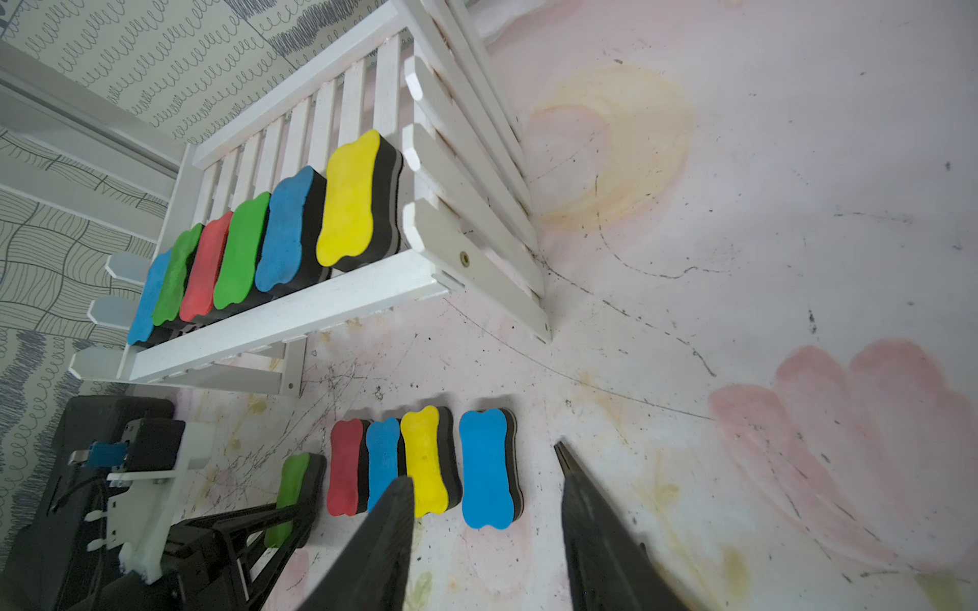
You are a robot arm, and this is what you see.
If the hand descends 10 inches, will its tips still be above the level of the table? no
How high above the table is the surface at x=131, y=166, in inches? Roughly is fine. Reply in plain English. Relative to the table, the height of the surface at x=131, y=166 is 7 inches.
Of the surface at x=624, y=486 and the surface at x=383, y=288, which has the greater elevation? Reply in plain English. Of the surface at x=624, y=486 and the surface at x=383, y=288, the surface at x=383, y=288 is higher.
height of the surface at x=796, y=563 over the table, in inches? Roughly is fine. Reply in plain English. The surface at x=796, y=563 is 0 inches above the table.
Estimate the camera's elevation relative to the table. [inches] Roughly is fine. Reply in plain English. The lens's height over the table is 10 inches.
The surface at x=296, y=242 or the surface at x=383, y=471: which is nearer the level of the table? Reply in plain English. Of the surface at x=296, y=242 and the surface at x=383, y=471, the surface at x=383, y=471 is lower.
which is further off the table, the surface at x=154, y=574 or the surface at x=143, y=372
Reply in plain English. The one that's higher is the surface at x=143, y=372.
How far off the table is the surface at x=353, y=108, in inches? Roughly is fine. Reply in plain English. The surface at x=353, y=108 is 5 inches above the table.
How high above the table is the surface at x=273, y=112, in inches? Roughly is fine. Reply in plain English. Measured up from the table, the surface at x=273, y=112 is at 5 inches.
